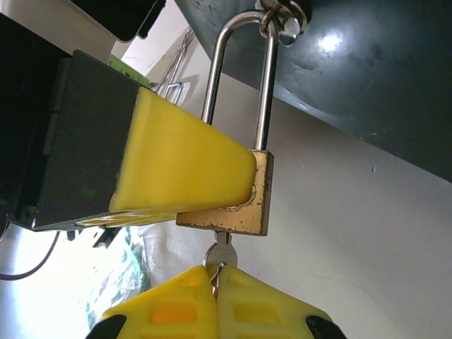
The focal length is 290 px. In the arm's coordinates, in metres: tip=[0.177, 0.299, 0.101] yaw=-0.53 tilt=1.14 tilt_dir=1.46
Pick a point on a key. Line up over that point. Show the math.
Key: pixel (220, 255)
Where the gripper would land: (331, 305)
Offset right in the image ~ 0.005 m (measured in the arm's xy plane; from this camera angle, the point appears left of the landing spot)
Offset up in the image ~ 0.007 m
Image right, in the arm's axes = (cos(yaw), sin(yaw)) = (cos(-0.53), sin(-0.53)) = (0.863, -0.506)
Image up, in the arm's axes = (-sin(yaw), cos(yaw)) = (0.506, 0.863)
Move = offset right * image right + offset up * image up = 0.005 * (0.863, -0.506) + 0.007 * (0.506, 0.863) = (0.008, 0.004) m
Target = tip + move = (0.177, 0.299) + (0.008, 0.004) = (0.185, 0.303) m
Distance to move = sqrt(0.008**2 + 0.004**2) = 0.009 m
Already lined up (within 0.02 m)? 0.009 < 0.02, so yes
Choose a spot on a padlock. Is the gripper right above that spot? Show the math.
Padlock: pixel (256, 216)
Where the gripper would land: (331, 305)
Offset right in the image ~ 0.020 m (measured in the arm's xy plane; from this camera angle, the point appears left of the landing spot)
Offset up in the image ~ 0.015 m
Image right, in the arm's axes = (cos(yaw), sin(yaw)) = (cos(-0.53), sin(-0.53)) = (0.863, -0.506)
Image up, in the arm's axes = (-sin(yaw), cos(yaw)) = (0.506, 0.863)
Move = offset right * image right + offset up * image up = 0.020 * (0.863, -0.506) + 0.015 * (0.506, 0.863) = (0.025, 0.003) m
Target = tip + move = (0.177, 0.299) + (0.025, 0.003) = (0.202, 0.302) m
Distance to move = sqrt(0.025**2 + 0.003**2) = 0.025 m
Lined up (within 0.02 m)? 0.025 >= 0.02, so no
